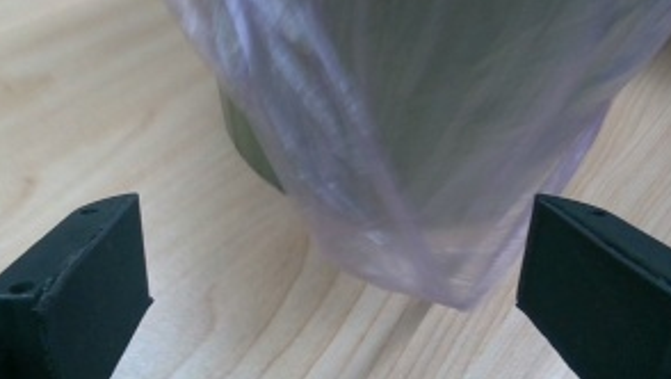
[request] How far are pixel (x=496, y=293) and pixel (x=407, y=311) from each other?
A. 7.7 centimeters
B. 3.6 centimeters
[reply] B. 3.6 centimeters
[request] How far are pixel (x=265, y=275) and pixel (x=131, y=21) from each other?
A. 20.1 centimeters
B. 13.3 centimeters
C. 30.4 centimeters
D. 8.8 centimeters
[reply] A. 20.1 centimeters
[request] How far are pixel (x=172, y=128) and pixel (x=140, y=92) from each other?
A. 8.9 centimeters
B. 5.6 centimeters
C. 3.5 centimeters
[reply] C. 3.5 centimeters
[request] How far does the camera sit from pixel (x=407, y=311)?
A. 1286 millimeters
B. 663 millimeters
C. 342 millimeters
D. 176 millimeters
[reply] D. 176 millimeters
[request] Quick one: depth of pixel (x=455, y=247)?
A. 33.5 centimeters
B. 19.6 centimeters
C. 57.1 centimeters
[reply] B. 19.6 centimeters
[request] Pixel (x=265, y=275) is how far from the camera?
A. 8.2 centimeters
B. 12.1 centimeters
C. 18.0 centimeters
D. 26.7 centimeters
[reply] C. 18.0 centimeters
